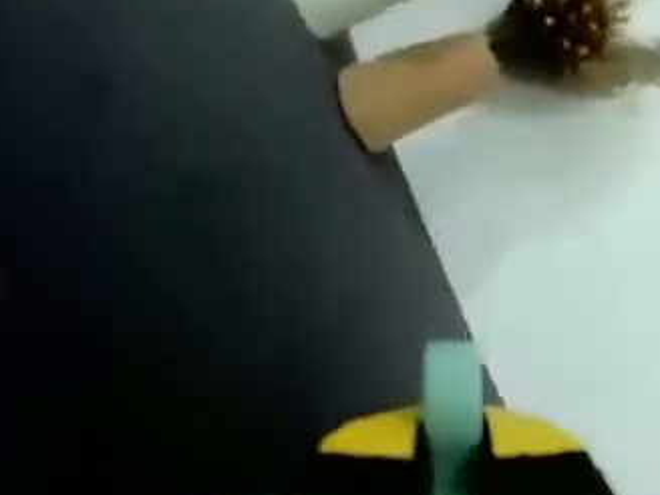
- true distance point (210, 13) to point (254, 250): 131 millimetres.
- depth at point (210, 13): 200 millimetres.
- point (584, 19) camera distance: 258 millimetres.
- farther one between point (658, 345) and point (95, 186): Point (658, 345).
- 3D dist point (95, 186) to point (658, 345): 624 millimetres.
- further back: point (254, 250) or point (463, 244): Point (463, 244).
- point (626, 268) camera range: 435 millimetres.
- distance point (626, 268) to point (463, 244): 216 millimetres.
